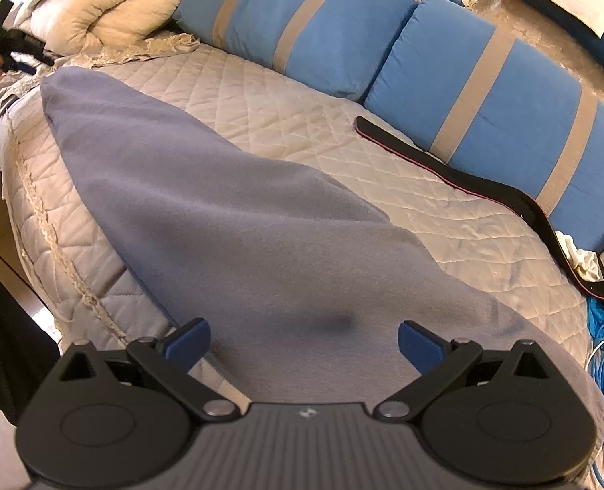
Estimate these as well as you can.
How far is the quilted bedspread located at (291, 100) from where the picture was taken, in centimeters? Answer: It's about 47.3 cm away.
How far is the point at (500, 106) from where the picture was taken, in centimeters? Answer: It's about 40.2 cm away.
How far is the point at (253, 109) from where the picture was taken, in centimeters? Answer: It's about 40.7 cm away.
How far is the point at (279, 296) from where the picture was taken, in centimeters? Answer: It's about 16.9 cm away.
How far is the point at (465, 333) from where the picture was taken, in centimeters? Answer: It's about 16.6 cm away.
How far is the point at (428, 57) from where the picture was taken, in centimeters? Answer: It's about 44.4 cm away.
